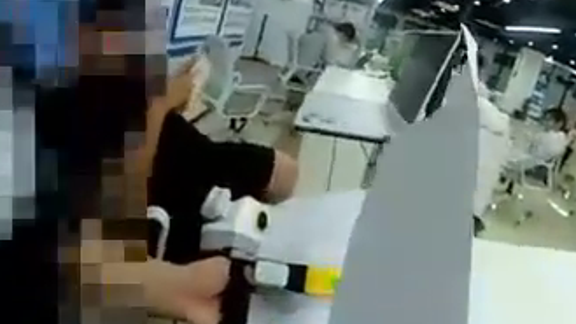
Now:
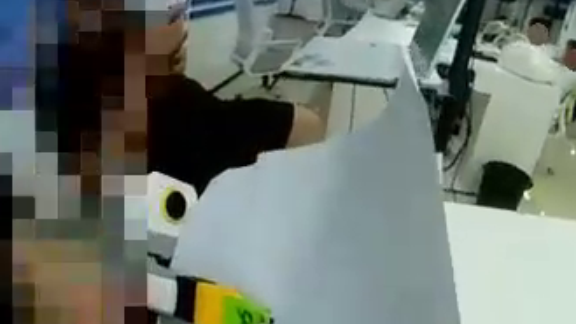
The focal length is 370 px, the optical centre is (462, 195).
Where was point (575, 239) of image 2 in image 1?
[522, 258]
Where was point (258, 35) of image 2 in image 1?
[229, 78]
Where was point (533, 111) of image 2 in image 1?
[485, 159]
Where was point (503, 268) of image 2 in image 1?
[470, 276]
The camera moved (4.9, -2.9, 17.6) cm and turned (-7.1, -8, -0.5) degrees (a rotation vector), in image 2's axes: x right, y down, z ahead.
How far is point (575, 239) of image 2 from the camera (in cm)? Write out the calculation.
Same point in image 1: (522, 258)
Lens distortion: small
Corrected for the turn = (522, 258) rotated by (7.1, 8, 0.5) degrees = (575, 214)
Shift in y = 214 − 239 = -25 px
Pixels from centre = 214 − 195 = 19 px
Depth = (focal length × move down − pixels from centre × move ahead) / shift = (370 × (-2.9) − 19 × 17.6) / (-25) = (-1073 − 334.4) / (-25) = -1407.4 / (-25) = 56.3 cm
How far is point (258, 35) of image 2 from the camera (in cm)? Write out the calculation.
Same point in image 1: (229, 78)
Lens distortion: too large to triangulate
Estimated depth ≈ 210.2 cm
